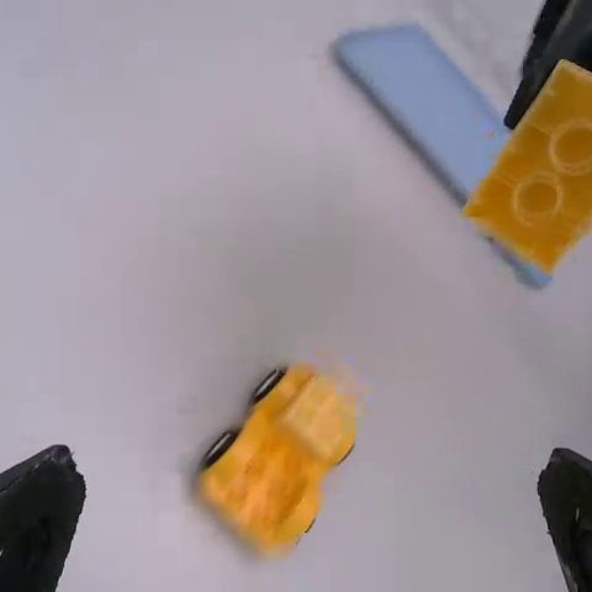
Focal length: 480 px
The horizontal offset in the image from the tool tip to the block at (566, 153) is 2.6 in to the right.
Measured along the approach axis, the fingertips are short of the block at (566, 153) by 2.2 in.
The gripper's vertical error to the block at (566, 153), expressed in its own frame, is 2.1 in up.
